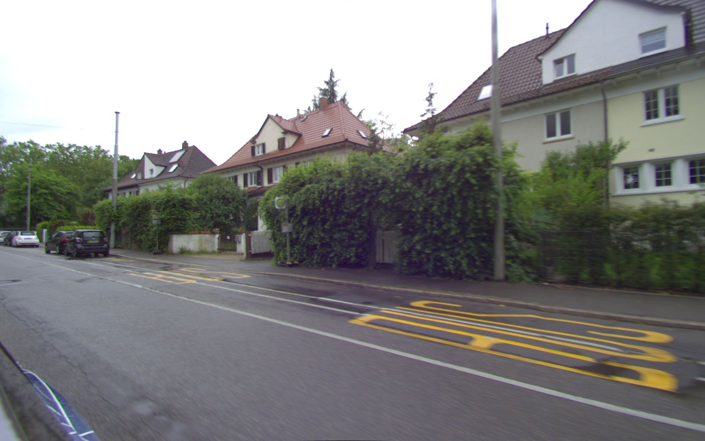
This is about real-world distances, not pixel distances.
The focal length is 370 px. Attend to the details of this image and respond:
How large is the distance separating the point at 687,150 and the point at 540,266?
31.1 feet

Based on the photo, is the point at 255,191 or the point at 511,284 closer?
the point at 511,284

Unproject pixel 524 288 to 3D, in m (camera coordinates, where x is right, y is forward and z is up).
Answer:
(4.08, 8.39, -1.54)

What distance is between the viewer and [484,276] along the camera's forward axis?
9162 mm

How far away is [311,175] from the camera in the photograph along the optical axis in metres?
13.9

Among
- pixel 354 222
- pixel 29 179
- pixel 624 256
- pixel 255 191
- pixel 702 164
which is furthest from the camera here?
pixel 29 179

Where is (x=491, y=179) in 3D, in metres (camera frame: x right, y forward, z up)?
(3.45, 8.73, 0.92)

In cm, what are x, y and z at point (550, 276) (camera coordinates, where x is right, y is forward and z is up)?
(483, 871, -131)

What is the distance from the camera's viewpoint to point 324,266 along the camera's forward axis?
12.8 m

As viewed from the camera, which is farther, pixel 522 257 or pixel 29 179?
pixel 29 179

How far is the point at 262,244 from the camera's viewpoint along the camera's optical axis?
17040 mm

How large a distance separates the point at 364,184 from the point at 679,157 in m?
12.2

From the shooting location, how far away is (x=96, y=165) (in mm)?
69906

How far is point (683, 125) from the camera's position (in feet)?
44.4

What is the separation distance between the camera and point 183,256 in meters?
20.8

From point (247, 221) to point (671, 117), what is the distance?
24.3 metres

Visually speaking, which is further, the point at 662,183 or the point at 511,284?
the point at 662,183

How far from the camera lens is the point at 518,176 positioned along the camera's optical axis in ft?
32.9

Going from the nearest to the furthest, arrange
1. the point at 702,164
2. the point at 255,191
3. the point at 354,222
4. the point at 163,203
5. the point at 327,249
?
1. the point at 354,222
2. the point at 327,249
3. the point at 702,164
4. the point at 163,203
5. the point at 255,191

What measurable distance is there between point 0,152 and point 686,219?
313 ft

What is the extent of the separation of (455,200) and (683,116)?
1093 centimetres

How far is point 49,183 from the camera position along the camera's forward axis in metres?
53.6

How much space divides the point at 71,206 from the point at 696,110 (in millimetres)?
72711
